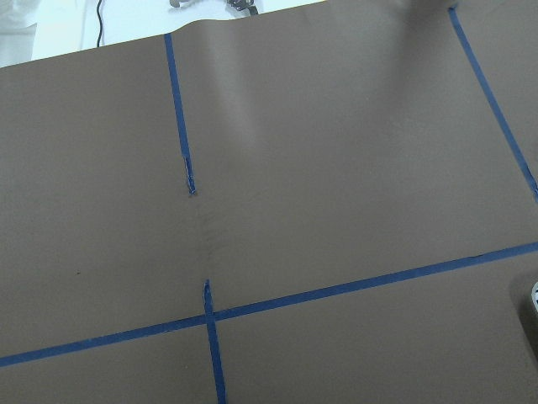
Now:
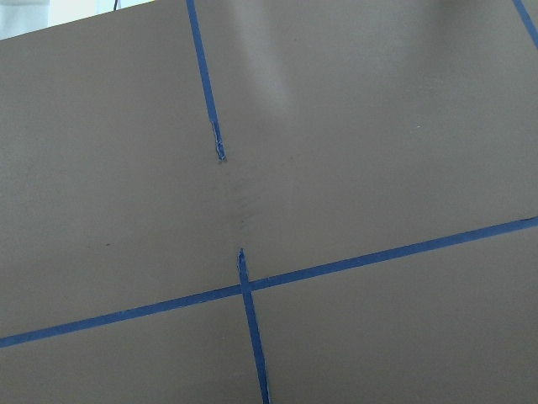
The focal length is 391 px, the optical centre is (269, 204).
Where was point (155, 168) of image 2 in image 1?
[127, 200]
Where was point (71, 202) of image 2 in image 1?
[45, 231]
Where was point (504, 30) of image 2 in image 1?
[458, 79]
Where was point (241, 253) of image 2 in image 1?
[207, 284]
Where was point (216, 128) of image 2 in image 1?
[188, 163]
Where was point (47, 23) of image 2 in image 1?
[31, 56]
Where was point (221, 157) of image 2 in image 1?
[191, 191]
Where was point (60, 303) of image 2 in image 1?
[28, 330]
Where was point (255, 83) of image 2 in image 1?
[227, 121]
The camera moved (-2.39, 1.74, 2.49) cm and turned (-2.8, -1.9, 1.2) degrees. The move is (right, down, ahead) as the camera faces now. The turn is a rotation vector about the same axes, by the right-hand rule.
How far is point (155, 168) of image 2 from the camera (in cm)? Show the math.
Same point in image 1: (127, 200)
Lens distortion: small
Corrected for the turn = (127, 200) rotated by (2.8, 1.9, -1.2) degrees = (141, 184)
Shift in y = 184 - 168 = 16 px
Pixels from centre = 184 - 204 = -20 px
Depth = (focal length · move down - pixels from centre · move ahead) / shift = (391 · 1.74 - (-20) · 2.49) / 16 = (680.34 - (-49.8)) / 16 = 730.14 / 16 = 45.6 cm
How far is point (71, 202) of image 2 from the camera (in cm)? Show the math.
Same point in image 1: (45, 231)
Lens distortion: small
Corrected for the turn = (45, 231) rotated by (2.8, 1.9, -1.2) degrees = (63, 216)
Shift in y = 216 - 202 = 14 px
Pixels from centre = 216 - 204 = 12 px
Depth = (focal length · move down - pixels from centre · move ahead) / shift = (391 · 1.74 - 12 · 2.49) / 14 = (680.34 - 29.88) / 14 = 650.46 / 14 = 46.5 cm
